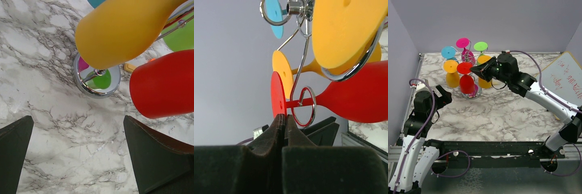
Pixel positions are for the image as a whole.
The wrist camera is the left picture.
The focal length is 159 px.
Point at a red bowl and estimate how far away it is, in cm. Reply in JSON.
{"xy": [173, 82], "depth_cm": 18.1}
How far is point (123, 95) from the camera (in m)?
0.470
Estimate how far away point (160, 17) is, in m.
0.153
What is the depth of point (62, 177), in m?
0.351
